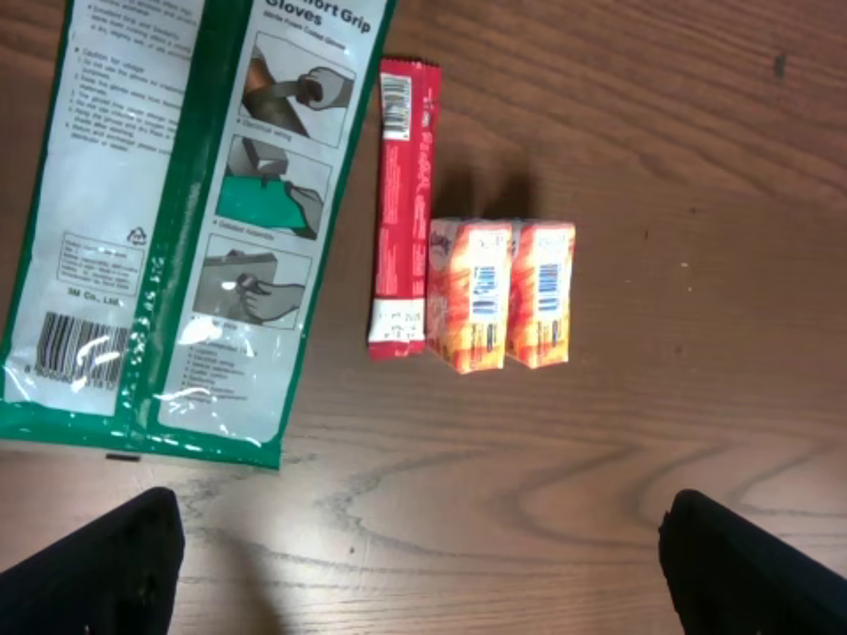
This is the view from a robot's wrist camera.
[INFO] required lateral move for the green packet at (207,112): Left.
[INFO] the green packet forward offset from the jaw tips along the gripper's axis: 20.4 cm.
[INFO] Own-frame vertical gripper shift toward the green packet: Up.
